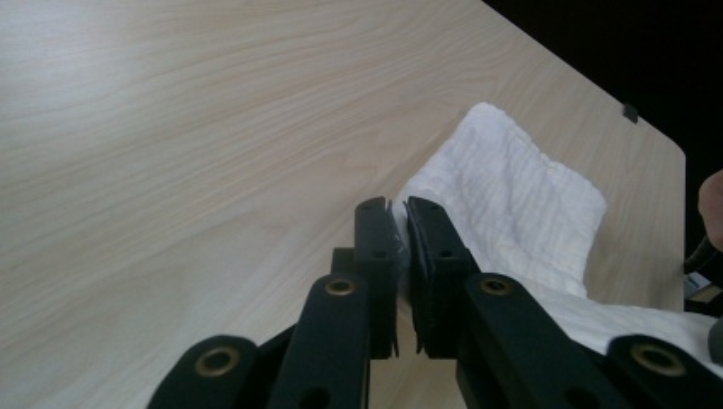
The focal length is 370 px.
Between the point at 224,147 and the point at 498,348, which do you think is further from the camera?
the point at 224,147

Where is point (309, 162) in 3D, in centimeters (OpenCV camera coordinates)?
(-3.1, -2.5, 22.6)

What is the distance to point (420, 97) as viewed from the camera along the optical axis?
0.317m

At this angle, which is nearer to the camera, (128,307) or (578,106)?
(128,307)

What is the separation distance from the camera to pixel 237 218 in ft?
0.610

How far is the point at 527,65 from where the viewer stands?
17.98 inches

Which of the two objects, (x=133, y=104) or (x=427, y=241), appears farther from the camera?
(x=133, y=104)

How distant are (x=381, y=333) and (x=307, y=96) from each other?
21.7 cm

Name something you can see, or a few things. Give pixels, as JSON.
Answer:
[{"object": "cloth", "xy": [520, 193]}]

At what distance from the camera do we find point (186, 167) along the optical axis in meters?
0.192

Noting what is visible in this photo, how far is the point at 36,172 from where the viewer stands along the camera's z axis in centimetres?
16.2

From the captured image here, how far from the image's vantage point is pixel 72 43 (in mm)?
213

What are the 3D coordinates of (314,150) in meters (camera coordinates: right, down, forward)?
(-0.029, -0.033, 0.233)

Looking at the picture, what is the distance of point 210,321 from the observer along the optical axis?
15.3 cm

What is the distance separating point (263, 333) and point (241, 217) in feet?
0.196

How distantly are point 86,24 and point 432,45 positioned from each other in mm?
300

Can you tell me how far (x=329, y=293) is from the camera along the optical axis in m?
0.068

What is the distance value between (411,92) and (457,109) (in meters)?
0.046
